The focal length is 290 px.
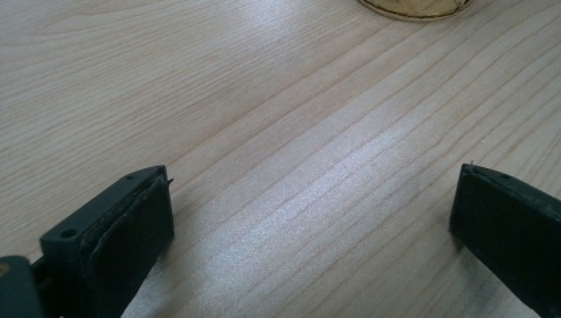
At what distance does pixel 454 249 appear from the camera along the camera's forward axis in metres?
0.106

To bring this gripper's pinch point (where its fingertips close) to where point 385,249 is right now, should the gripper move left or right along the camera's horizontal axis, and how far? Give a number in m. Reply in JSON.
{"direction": "right", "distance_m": 0.029}

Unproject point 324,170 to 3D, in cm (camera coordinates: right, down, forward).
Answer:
(1.8, 0.4, 11.8)

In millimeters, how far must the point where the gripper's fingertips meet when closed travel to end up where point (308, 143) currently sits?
17

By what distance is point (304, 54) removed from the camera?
144 mm

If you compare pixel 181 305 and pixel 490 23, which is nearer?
pixel 181 305

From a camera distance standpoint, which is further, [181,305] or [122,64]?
[122,64]

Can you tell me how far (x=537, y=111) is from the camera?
132mm

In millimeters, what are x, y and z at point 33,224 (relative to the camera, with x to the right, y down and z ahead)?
(-91, 24, 105)

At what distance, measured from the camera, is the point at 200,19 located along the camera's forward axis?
15.4 cm

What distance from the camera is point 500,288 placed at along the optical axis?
0.090 m

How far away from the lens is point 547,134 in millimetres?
127

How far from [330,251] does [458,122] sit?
0.272ft

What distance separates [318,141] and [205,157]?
0.048m

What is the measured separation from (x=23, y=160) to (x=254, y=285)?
10.6 centimetres

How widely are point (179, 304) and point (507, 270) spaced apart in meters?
0.098

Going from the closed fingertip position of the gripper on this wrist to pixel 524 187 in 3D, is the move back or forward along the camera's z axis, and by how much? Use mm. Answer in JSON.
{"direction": "back", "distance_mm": 42}

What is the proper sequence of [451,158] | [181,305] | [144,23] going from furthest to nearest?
[144,23], [451,158], [181,305]

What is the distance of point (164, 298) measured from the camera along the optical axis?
97mm

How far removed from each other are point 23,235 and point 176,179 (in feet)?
0.186

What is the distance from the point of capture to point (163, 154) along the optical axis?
4.70 inches

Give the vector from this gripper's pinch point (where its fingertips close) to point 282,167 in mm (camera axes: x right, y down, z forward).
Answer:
(-9, -4, 4)

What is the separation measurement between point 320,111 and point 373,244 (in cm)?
6.0

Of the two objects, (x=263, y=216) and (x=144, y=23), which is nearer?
(x=263, y=216)

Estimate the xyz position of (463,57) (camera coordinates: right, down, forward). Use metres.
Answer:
(0.093, -0.052, 0.145)

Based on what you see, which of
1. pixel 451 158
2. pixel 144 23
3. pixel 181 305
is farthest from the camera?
pixel 144 23

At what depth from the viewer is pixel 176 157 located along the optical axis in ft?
0.392
